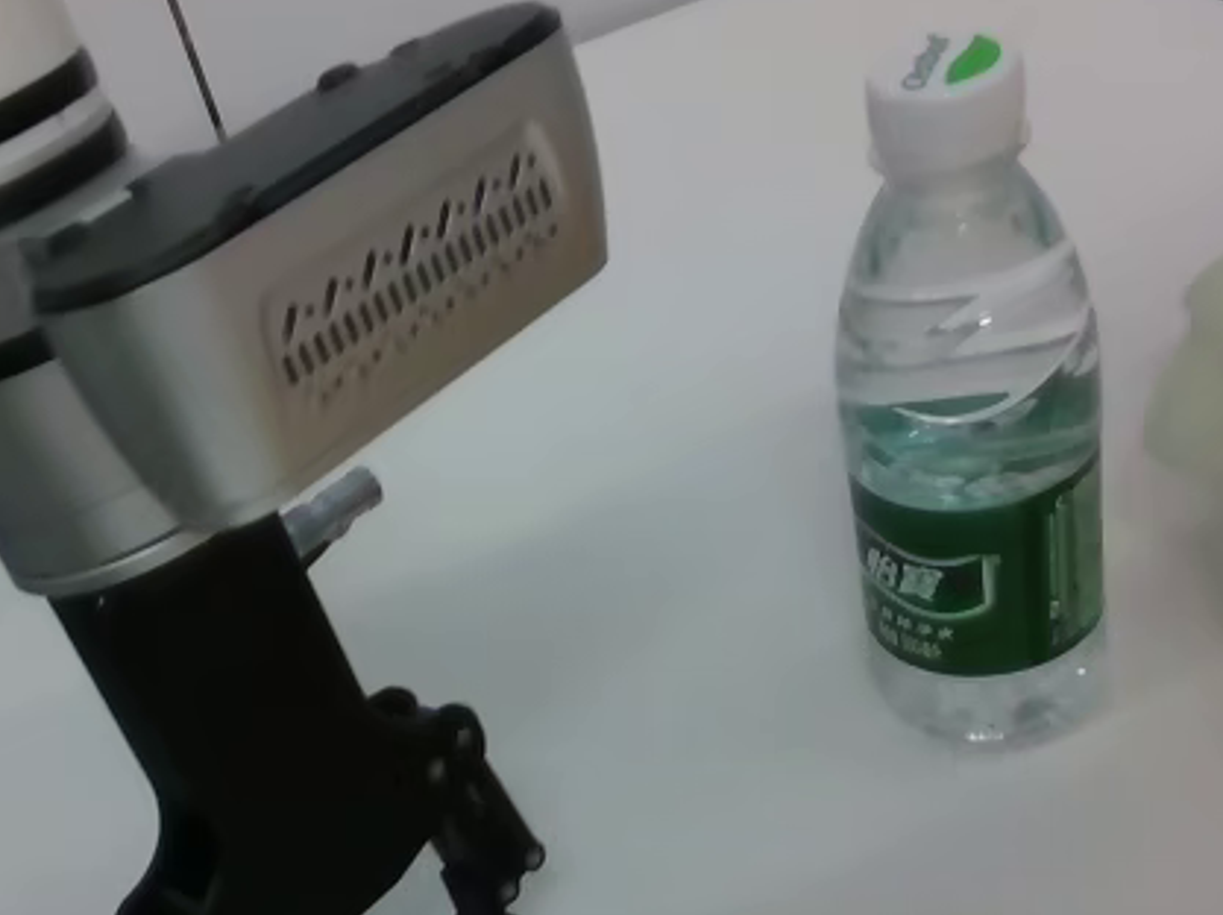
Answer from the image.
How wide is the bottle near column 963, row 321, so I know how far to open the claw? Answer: Approx. 5.7 centimeters.
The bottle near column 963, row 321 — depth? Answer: Approx. 39.7 centimeters.
